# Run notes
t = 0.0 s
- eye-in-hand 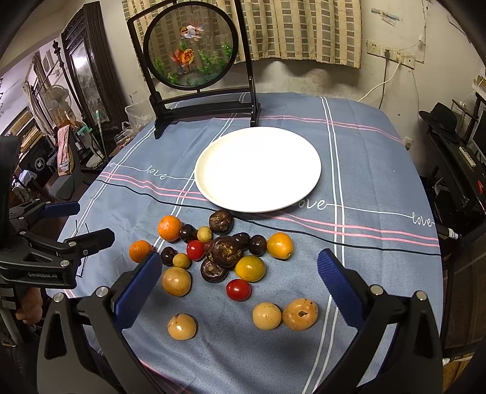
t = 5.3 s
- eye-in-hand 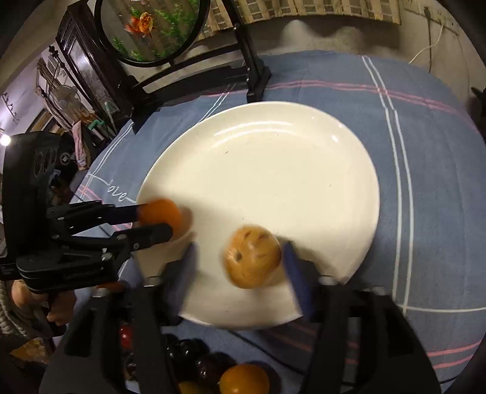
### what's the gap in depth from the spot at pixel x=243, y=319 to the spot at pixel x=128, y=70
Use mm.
964

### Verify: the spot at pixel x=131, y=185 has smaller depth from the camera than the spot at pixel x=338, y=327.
No.

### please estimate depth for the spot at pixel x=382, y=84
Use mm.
196

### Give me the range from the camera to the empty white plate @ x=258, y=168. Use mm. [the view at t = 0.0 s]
395

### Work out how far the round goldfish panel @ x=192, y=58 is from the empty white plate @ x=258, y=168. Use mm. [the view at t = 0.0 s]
394

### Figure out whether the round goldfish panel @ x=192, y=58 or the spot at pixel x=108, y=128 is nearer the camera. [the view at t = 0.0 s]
round goldfish panel @ x=192, y=58

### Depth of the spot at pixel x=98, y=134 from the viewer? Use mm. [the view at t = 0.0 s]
1408

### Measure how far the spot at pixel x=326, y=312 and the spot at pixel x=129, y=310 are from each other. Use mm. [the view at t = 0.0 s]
241

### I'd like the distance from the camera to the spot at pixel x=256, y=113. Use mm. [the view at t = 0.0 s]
518

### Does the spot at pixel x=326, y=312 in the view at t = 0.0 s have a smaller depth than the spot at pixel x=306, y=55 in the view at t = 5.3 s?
Yes.

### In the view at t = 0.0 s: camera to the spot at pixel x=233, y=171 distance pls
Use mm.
402

